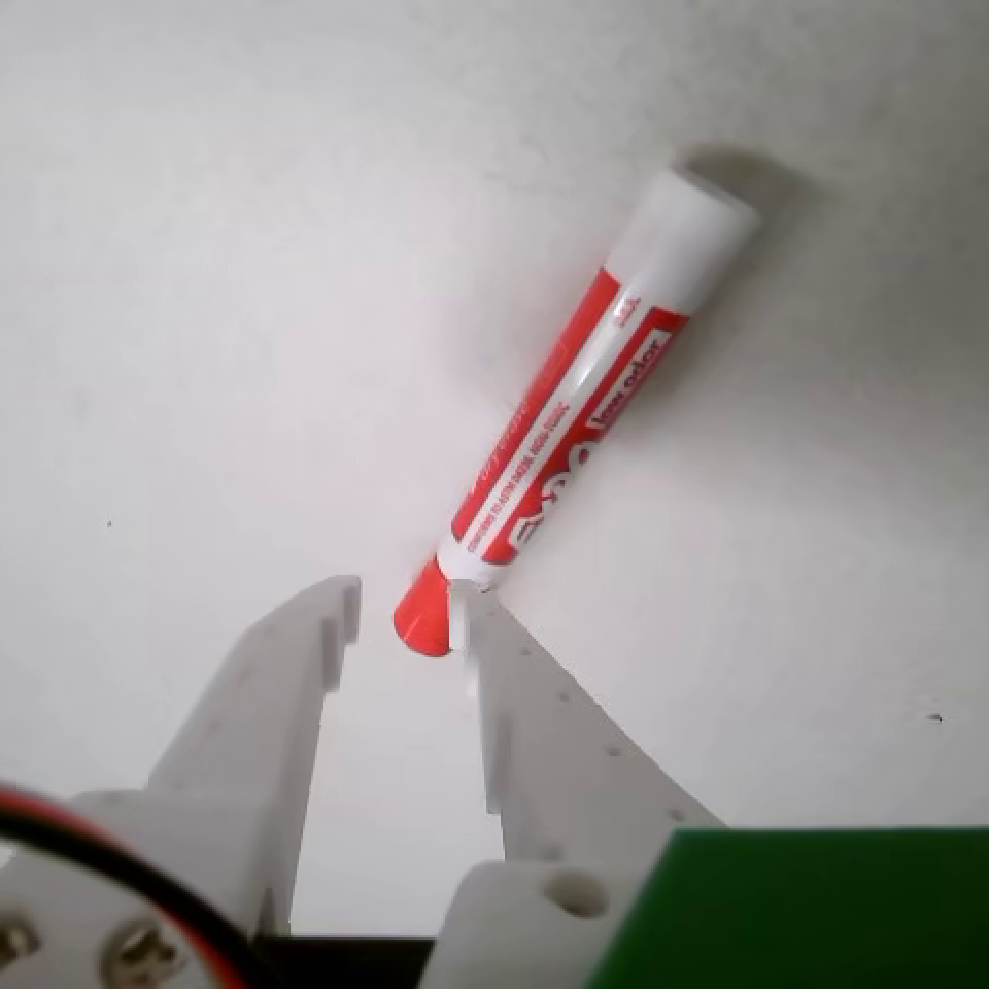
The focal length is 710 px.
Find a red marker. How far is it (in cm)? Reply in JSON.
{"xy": [689, 227], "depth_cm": 10.1}
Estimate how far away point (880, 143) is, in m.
0.101
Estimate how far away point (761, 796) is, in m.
0.183
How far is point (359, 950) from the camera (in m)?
0.064
